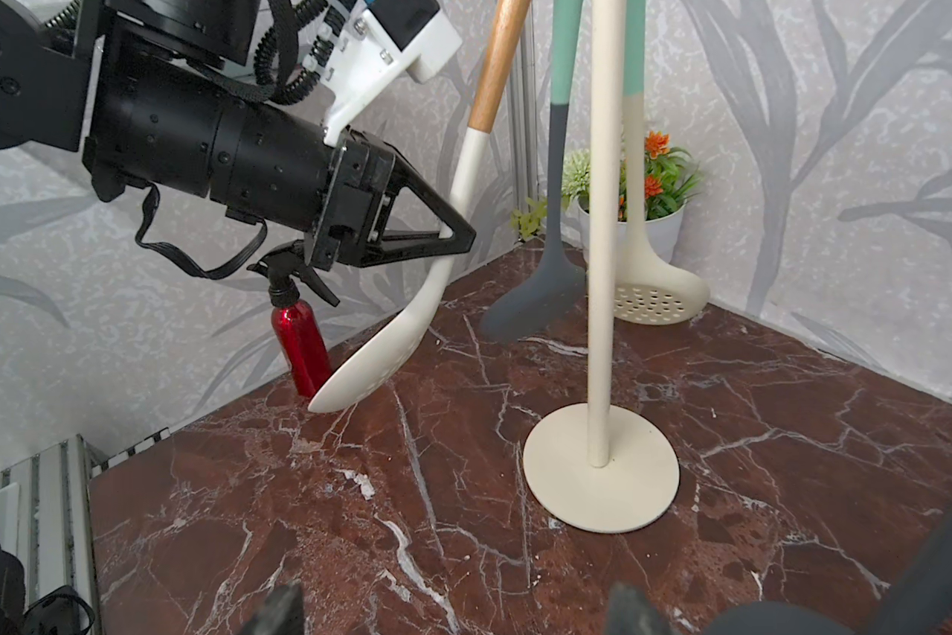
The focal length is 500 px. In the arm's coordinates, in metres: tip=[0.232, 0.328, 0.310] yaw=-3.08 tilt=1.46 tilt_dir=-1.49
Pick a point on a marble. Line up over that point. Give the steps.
Marble: pixel (374, 501)
Where the gripper would land: below the picture
Gap right in the picture ≈ -0.119 m
Gap up in the picture ≈ 0.263 m
Picture right, in the arm's axes = (cos(yaw), sin(yaw)) = (cos(-3.08), sin(-3.08)) = (-0.998, -0.062)
Picture up, in the arm's axes = (-sin(yaw), cos(yaw)) = (0.062, -0.998)
Move = gap right × picture right + gap up × picture up = -0.119 × (-0.998, -0.062) + 0.263 × (0.062, -0.998) = (0.135, -0.255) m
New position = tip + move = (0.232, 0.328) + (0.135, -0.255) = (0.367, 0.073) m
Distance to move = √(0.135² + (-0.255)²) = 0.289 m
Lined up before the move (within 0.02 m)? 0.289 ≥ 0.02, so no
